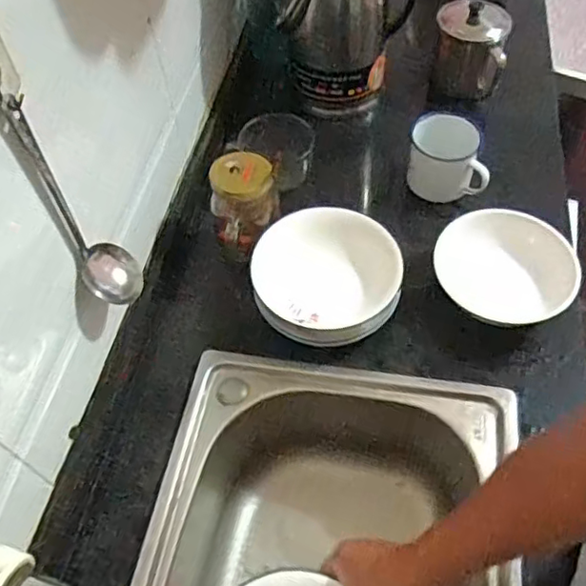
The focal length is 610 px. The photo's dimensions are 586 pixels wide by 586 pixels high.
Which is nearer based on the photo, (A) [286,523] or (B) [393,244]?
(B) [393,244]

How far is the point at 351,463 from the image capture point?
77.5cm

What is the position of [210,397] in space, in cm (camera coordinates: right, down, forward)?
(-9.1, 11.6, 68.9)

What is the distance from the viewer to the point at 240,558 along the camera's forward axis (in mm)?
750

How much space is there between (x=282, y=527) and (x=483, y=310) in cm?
37.0

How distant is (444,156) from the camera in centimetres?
77.4

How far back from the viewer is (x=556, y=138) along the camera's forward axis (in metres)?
1.022

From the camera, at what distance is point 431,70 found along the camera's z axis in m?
0.928

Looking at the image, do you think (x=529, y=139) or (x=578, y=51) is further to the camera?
(x=578, y=51)

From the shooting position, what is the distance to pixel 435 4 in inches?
43.75

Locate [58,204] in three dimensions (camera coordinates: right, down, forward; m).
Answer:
(-0.193, -0.074, 0.515)

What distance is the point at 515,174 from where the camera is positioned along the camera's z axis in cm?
108.7

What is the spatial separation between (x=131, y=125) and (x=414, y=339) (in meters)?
0.421

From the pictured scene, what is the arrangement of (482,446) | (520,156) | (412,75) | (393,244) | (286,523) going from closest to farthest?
(482,446), (393,244), (286,523), (412,75), (520,156)

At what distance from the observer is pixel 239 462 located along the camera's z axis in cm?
78.1

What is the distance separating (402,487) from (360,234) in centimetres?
32.2

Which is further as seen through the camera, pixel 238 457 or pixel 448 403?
pixel 238 457

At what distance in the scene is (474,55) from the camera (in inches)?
34.94

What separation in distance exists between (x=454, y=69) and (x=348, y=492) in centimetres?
63.9

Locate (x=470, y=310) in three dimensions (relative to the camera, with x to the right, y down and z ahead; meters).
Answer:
(0.198, 0.019, 0.669)

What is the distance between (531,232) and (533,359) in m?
0.152

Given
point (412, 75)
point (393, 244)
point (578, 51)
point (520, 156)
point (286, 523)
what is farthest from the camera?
point (578, 51)

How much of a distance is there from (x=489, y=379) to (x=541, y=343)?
0.073 meters
